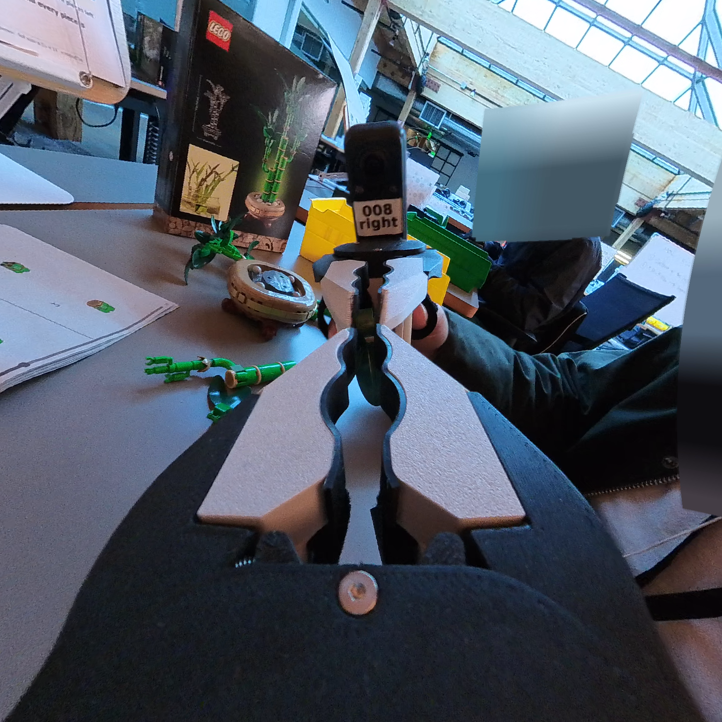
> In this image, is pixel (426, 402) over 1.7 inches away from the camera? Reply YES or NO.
YES
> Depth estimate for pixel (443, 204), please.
around 71.3 inches
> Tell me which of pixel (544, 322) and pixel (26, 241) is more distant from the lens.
pixel (544, 322)
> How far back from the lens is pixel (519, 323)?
around 42.6 inches
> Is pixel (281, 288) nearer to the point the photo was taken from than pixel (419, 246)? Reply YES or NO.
NO
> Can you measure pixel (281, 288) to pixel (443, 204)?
around 68.1 inches
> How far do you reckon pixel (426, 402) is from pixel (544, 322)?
around 44.9 inches
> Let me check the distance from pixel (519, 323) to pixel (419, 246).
around 37.8 inches
